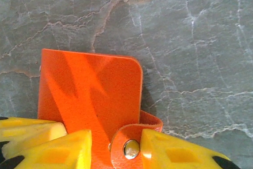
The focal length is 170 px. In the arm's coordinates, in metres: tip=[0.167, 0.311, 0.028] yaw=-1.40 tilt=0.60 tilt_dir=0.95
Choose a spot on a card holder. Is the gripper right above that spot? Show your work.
Card holder: at (89, 94)
Where the gripper would land: (117, 137)
Gap right in the picture ≈ -0.016 m
Gap up in the picture ≈ 0.022 m
Picture right, in the arm's axes = (cos(yaw), sin(yaw)) = (cos(-1.40), sin(-1.40)) = (0.170, -0.985)
Picture up, in the arm's axes = (-sin(yaw), cos(yaw)) = (0.985, 0.170)
Move = gap right × picture right + gap up × picture up = -0.016 × (0.170, -0.985) + 0.022 × (0.985, 0.170) = (0.019, 0.019) m
Goal = tip + move = (0.167, 0.311) + (0.019, 0.019) = (0.186, 0.330) m
Length of the move = √(0.019² + 0.019²) = 0.027 m
Lined up (within 0.02 m)? 0.027 ≥ 0.02, so no
